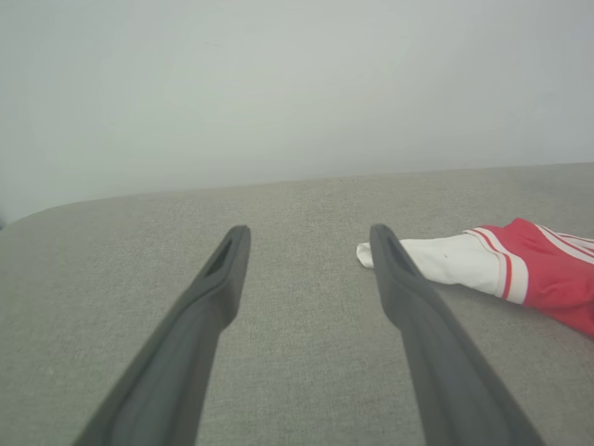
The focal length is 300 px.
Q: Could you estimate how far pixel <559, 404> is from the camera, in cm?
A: 18.3 cm
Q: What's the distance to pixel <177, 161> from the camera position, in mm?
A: 613 mm
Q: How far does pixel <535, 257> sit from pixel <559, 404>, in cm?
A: 10.4 cm
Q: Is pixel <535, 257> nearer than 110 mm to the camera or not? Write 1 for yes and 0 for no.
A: 0
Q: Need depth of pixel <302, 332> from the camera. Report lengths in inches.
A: 9.4 in
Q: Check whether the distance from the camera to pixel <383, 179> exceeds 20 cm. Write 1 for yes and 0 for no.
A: 1
